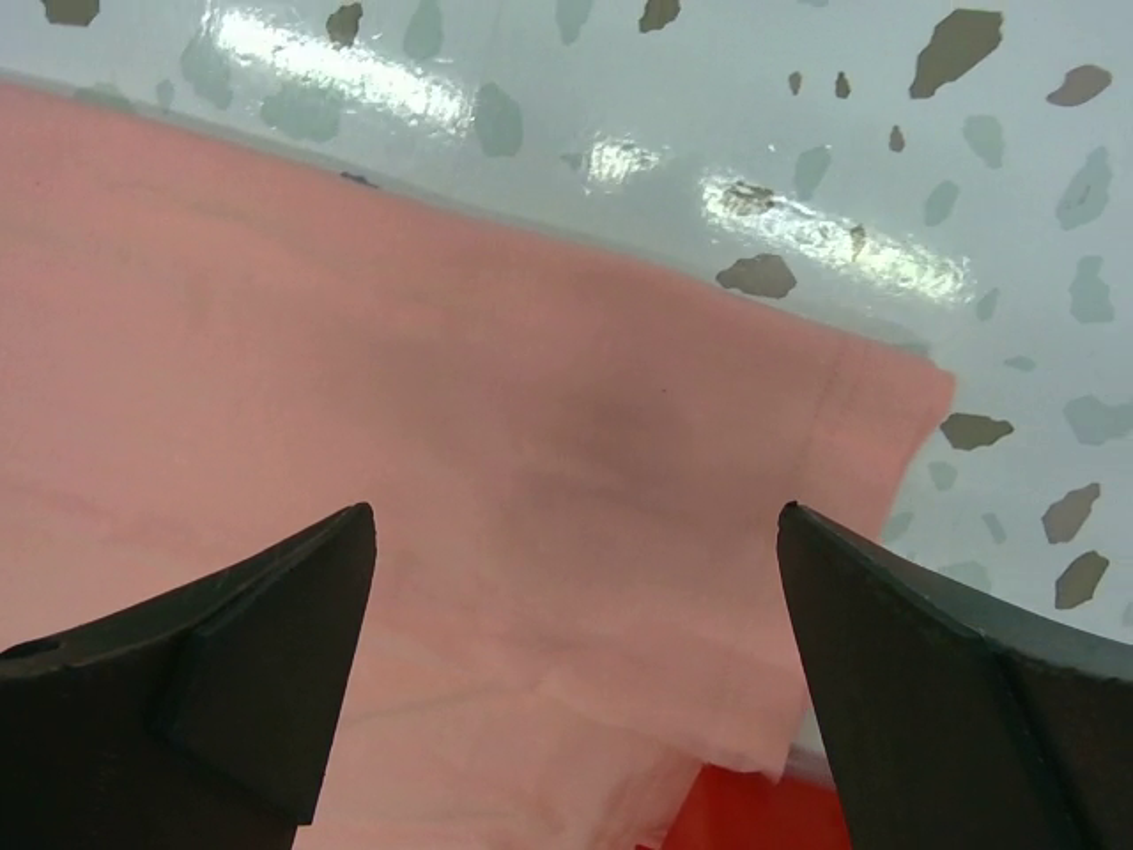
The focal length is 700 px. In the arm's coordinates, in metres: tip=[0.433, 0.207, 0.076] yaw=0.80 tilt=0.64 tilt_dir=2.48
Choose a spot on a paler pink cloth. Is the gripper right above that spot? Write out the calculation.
Paler pink cloth: pixel (585, 429)
Going straight down, the gripper lands at: (593, 445)
Offset right in the picture ~ -0.002 m
Offset up in the picture ~ 0.005 m
Picture right, in the arm's axes = (cos(yaw), sin(yaw)) = (cos(0.80), sin(0.80)) = (0.697, 0.717)
Picture up, in the arm's axes = (-sin(yaw), cos(yaw)) = (-0.717, 0.697)
Move = offset right * picture right + offset up * picture up = -0.002 * (0.697, 0.717) + 0.005 * (-0.717, 0.697) = (-0.005, 0.002) m
New position = tip + move = (0.433, 0.207) + (-0.005, 0.002) = (0.428, 0.209) m
Distance to move = sqrt((-0.005)**2 + 0.002**2) = 0.005 m
Lined up (within 0.02 m)? 0.005 < 0.02, so yes
